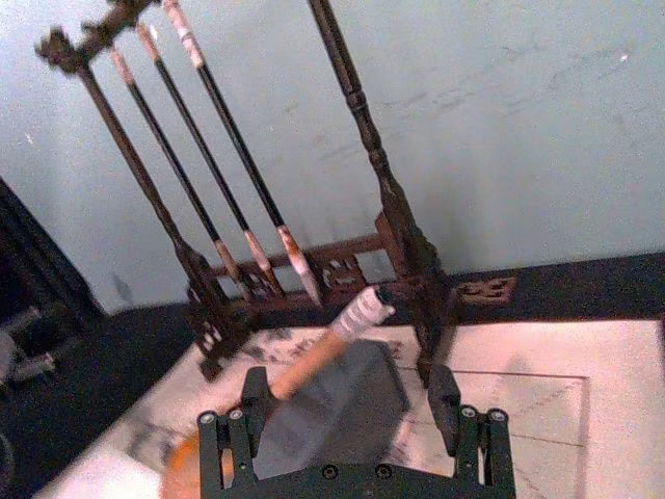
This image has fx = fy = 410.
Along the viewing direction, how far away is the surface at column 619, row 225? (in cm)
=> It's about 33.2 centimeters away.
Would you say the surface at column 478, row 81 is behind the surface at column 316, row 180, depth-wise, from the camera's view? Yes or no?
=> no
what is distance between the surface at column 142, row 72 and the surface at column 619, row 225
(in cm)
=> Approximately 53.3 centimeters.
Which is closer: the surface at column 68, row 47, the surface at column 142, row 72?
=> The surface at column 68, row 47, it seems.
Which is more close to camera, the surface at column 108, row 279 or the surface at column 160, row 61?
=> The surface at column 160, row 61, it seems.
